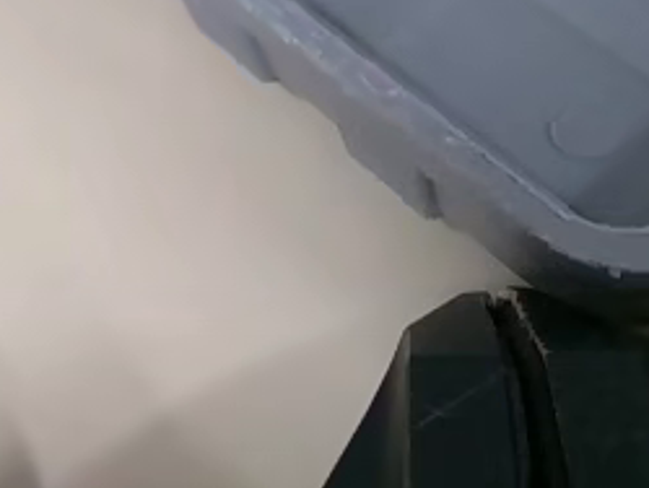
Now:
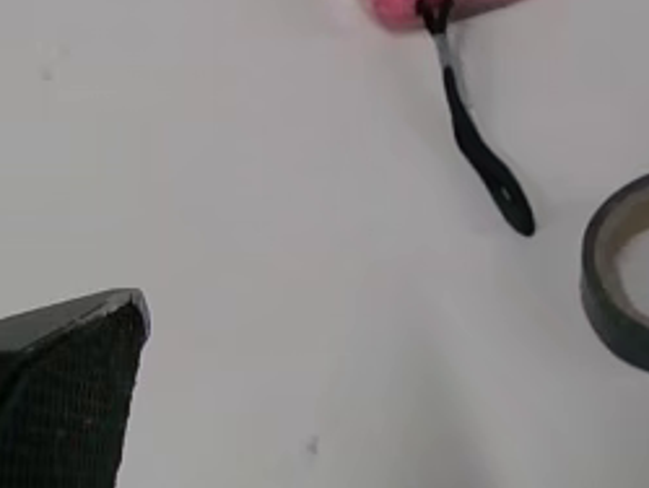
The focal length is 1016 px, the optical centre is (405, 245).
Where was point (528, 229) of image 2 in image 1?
out of view
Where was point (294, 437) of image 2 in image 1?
out of view
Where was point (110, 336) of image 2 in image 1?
on the gripper
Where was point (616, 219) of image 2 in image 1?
out of view
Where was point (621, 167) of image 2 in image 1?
out of view
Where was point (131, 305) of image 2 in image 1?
on the gripper
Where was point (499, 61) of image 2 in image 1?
out of view
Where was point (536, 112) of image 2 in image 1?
out of view
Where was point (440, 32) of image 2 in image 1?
out of view
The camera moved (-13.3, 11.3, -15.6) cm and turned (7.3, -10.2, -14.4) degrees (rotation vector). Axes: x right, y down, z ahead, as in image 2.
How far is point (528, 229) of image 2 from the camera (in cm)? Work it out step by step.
Match in image 1: out of view, so can't triangulate
Depth by eye ≈ 20.1 cm
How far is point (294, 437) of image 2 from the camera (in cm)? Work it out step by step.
Match in image 1: out of view, so can't triangulate
Depth by eye ≈ 17.7 cm
